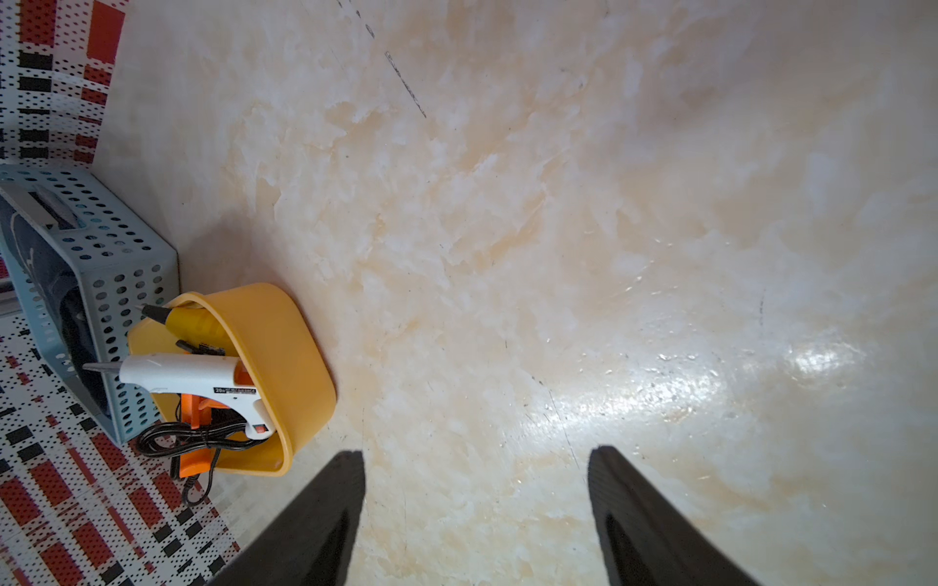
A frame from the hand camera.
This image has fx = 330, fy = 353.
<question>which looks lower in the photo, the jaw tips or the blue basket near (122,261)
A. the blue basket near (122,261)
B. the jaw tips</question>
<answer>B</answer>
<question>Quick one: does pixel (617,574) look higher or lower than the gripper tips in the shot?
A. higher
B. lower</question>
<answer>B</answer>
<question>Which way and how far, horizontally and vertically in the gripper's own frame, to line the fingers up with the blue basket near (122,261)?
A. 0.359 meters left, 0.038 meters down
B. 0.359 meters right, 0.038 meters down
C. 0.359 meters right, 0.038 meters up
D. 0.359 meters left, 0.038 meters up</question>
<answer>A</answer>
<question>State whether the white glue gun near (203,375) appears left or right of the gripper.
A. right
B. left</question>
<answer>B</answer>
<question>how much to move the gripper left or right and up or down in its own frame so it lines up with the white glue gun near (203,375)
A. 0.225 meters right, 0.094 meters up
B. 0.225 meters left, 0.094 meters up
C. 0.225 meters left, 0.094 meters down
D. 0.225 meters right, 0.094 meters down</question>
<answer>C</answer>
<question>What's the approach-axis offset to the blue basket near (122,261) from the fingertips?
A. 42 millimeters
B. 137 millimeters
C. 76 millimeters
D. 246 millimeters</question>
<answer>D</answer>
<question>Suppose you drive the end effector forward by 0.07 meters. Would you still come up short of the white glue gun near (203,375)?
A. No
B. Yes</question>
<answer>B</answer>
